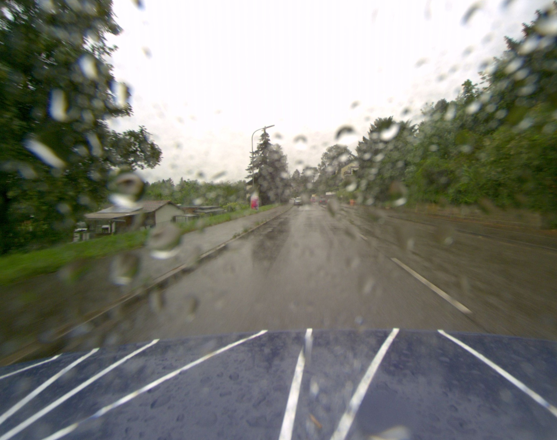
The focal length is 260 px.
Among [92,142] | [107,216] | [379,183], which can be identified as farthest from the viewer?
[379,183]

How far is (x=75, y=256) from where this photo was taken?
6.51 m

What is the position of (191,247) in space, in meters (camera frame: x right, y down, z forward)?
(-2.73, 0.86, 8.81)

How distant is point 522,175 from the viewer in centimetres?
924

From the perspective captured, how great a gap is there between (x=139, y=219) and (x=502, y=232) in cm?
2396

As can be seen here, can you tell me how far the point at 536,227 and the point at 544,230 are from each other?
1.09 feet

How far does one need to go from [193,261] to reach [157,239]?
305cm

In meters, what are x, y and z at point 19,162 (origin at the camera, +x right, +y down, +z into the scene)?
(-6.41, -1.50, 7.26)

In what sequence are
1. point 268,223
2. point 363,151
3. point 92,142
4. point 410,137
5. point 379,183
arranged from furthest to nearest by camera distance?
point 363,151 → point 410,137 → point 379,183 → point 268,223 → point 92,142

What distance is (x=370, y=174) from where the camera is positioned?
33.2 meters

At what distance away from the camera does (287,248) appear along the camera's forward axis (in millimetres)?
8878

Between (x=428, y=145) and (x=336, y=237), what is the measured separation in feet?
52.0

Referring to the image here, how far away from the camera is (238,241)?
10175mm

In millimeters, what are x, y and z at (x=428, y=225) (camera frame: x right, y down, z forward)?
(8131, 292, 12937)

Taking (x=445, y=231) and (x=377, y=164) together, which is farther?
(x=377, y=164)

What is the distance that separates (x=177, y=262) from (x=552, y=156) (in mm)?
12872

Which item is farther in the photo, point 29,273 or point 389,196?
point 389,196

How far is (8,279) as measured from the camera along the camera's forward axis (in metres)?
5.25

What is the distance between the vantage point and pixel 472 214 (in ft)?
43.7

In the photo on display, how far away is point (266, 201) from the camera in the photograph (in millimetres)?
50580

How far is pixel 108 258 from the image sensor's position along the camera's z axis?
7.15 meters

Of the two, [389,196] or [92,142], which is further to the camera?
[389,196]

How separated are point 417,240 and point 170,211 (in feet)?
75.7
